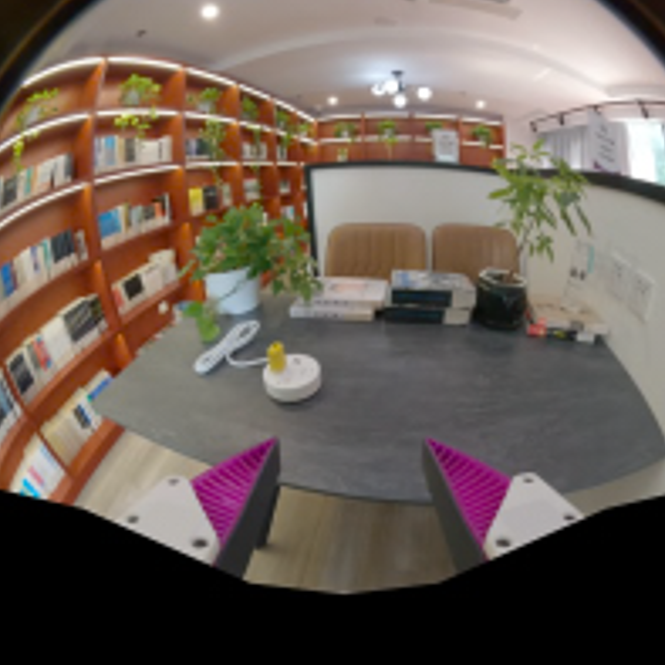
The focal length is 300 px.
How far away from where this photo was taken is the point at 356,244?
3.818 feet

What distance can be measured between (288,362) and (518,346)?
0.488 meters

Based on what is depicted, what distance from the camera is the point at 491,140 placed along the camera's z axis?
136.52 inches

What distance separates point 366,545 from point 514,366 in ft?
2.616

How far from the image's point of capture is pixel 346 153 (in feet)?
14.237

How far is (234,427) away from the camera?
1.420 ft

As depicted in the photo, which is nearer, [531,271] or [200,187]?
[531,271]

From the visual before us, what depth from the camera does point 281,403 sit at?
47.8 centimetres

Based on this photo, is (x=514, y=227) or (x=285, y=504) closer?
(x=514, y=227)

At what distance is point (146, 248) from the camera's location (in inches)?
70.29

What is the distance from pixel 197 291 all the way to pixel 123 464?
1.439 m

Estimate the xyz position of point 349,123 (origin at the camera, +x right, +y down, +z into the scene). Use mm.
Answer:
(246, -3527, 4063)

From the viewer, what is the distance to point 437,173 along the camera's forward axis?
1.419m

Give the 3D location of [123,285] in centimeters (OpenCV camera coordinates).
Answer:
(-132.1, -28.7, 148.9)

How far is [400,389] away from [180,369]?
0.454 m

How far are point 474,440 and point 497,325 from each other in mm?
357

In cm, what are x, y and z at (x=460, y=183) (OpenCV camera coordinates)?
(72.1, -84.3, 140.8)

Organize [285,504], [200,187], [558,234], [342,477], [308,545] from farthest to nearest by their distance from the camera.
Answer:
[200,187] > [285,504] > [308,545] > [558,234] > [342,477]

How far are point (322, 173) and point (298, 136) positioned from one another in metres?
2.909

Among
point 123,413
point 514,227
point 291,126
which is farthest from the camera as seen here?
point 291,126

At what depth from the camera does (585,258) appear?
499 millimetres

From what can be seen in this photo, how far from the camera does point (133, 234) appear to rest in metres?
1.464

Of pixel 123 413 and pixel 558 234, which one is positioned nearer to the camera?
pixel 123 413
